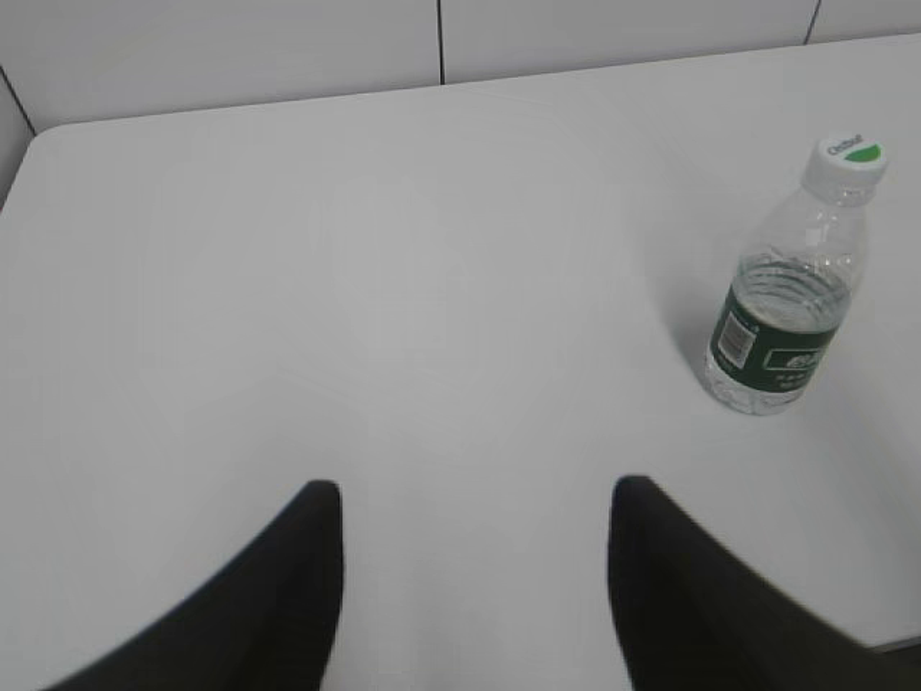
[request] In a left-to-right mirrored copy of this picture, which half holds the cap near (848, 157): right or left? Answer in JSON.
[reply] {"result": "left"}
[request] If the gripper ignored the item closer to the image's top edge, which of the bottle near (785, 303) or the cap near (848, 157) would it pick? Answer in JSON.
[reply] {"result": "the bottle"}
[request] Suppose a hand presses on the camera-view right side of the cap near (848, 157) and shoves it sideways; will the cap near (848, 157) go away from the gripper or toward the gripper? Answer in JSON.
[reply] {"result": "toward the gripper"}
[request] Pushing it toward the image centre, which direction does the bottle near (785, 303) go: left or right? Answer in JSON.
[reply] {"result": "left"}
